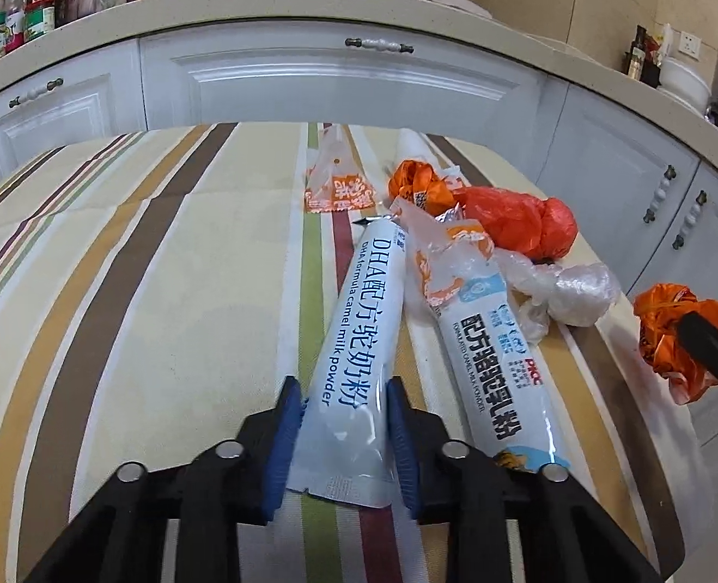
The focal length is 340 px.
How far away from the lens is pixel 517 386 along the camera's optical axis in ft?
0.390

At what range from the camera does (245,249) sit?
0.652 feet

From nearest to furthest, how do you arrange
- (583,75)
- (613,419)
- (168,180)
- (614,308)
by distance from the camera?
(613,419), (614,308), (168,180), (583,75)

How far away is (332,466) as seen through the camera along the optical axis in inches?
4.21

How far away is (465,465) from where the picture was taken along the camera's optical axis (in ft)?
0.232

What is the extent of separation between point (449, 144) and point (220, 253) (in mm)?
352

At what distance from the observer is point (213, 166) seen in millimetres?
286

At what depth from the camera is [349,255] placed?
206 mm

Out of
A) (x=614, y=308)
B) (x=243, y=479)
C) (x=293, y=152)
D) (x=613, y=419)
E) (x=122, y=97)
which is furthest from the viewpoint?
(x=122, y=97)

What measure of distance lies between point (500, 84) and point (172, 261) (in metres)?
0.705

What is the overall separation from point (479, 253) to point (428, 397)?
0.072 metres

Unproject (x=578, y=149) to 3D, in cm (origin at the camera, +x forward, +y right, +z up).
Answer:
(56.3, 47.2, 30.8)

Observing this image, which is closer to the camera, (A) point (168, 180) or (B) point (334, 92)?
(A) point (168, 180)

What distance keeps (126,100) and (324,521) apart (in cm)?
61.1

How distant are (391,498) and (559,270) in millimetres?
141

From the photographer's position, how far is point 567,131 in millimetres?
575

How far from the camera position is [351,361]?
0.413ft

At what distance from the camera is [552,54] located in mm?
506

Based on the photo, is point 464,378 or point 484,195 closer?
point 464,378

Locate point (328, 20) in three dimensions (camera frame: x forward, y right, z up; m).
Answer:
(0.409, -0.043, 0.435)

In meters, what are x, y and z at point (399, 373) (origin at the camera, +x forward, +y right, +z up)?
(0.147, 0.018, -0.036)

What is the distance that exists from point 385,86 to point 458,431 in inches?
23.04
